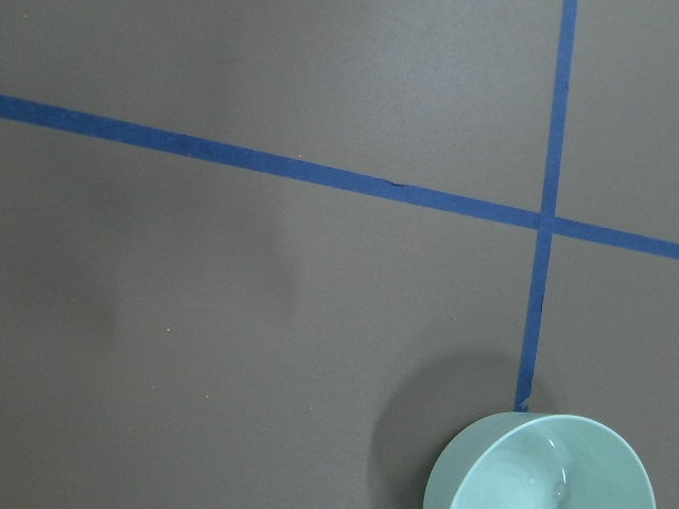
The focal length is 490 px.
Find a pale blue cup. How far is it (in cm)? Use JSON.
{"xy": [515, 460], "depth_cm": 27.3}
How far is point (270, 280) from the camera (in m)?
0.245
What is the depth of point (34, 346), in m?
0.219
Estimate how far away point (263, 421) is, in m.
0.244
